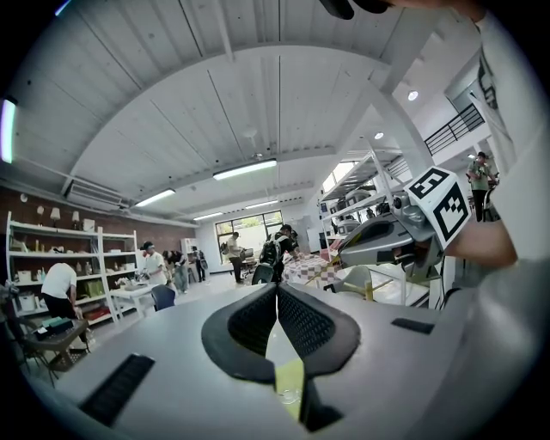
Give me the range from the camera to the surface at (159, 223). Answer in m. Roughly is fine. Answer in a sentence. From the viewpoint of this photo, the surface at (159, 223) is 3.5 m away.
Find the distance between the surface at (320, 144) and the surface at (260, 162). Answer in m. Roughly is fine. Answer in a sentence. The straight-line distance between the surface at (320, 144) and the surface at (260, 162) is 1.3 m.
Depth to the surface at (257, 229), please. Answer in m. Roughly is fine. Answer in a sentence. The surface at (257, 229) has a depth from the camera of 4.9 m.
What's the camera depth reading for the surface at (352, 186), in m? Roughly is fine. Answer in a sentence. The surface at (352, 186) has a depth from the camera of 2.1 m.
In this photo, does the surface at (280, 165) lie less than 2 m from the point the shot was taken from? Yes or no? no
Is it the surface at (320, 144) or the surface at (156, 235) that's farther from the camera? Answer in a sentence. Comparing the surface at (320, 144) with the surface at (156, 235), the object at greater depth is the surface at (156, 235).
